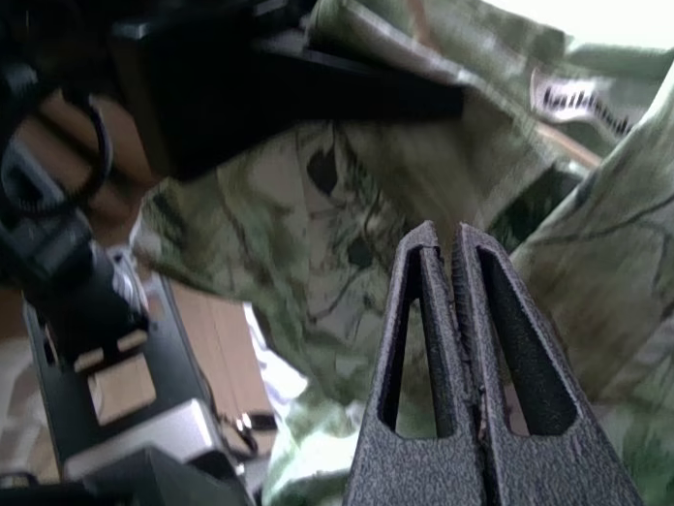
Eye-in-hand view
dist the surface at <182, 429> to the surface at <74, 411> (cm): 12.3
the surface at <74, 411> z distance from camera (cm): 66.4
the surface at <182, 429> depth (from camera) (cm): 62.8
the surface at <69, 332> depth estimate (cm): 66.6
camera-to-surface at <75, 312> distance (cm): 64.6
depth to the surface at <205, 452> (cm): 60.9
